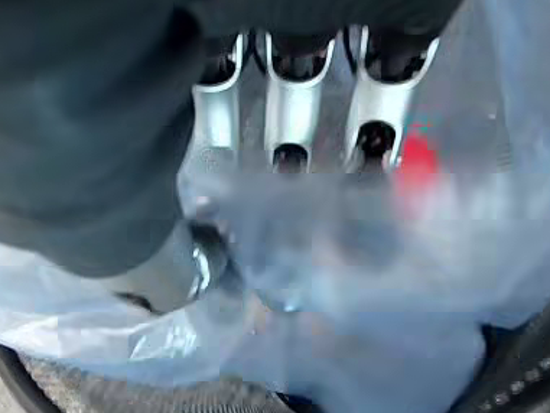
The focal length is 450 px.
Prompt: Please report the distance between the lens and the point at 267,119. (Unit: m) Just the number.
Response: 0.145

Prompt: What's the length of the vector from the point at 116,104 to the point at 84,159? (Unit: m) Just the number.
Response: 0.010

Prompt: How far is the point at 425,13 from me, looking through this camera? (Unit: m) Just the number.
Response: 0.075

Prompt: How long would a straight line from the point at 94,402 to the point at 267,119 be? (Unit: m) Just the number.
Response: 0.117

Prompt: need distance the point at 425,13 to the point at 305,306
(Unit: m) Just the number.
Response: 0.098

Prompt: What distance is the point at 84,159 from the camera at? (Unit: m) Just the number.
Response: 0.065

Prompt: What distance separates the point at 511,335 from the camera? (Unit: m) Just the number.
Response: 0.186

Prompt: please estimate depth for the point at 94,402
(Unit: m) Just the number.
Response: 0.153

